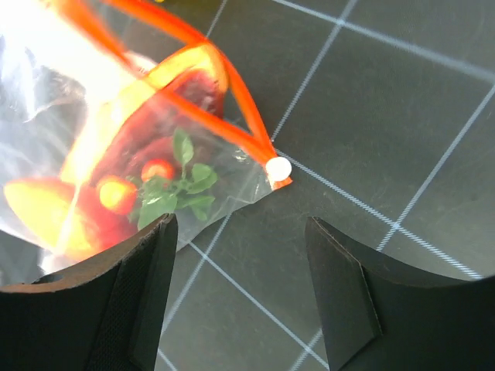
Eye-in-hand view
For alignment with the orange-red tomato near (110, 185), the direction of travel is left.
